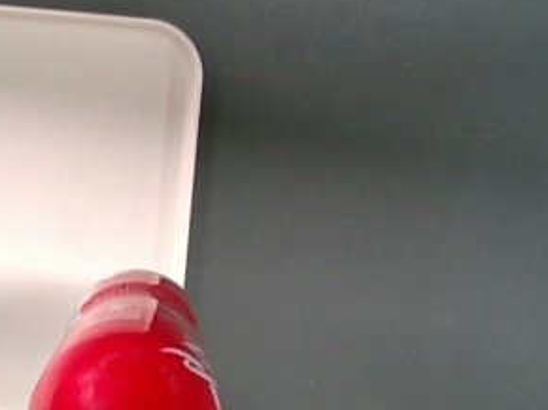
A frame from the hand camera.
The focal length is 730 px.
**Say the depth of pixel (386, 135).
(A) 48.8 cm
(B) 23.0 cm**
(A)

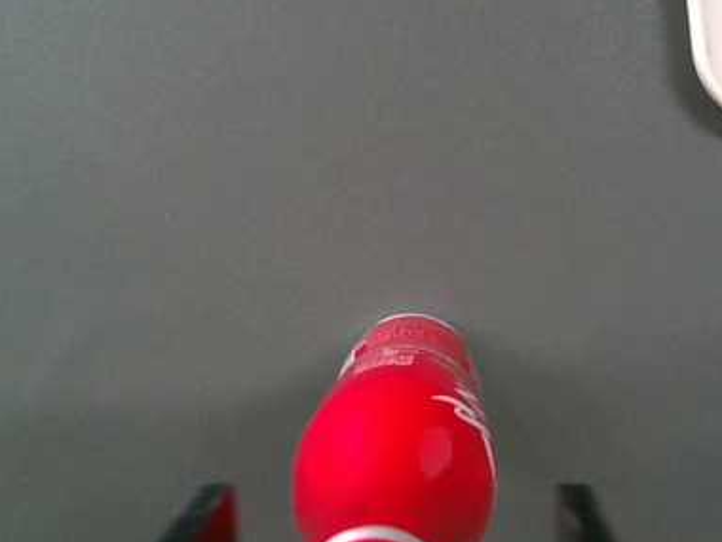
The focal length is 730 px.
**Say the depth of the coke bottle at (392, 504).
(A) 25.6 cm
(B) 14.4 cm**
(B)

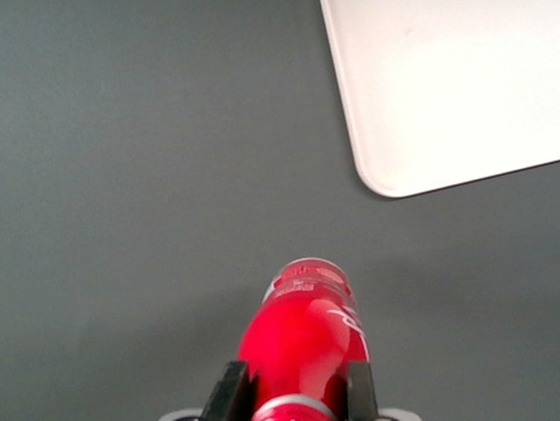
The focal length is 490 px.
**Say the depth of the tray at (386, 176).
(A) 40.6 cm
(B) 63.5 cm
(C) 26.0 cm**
(A)

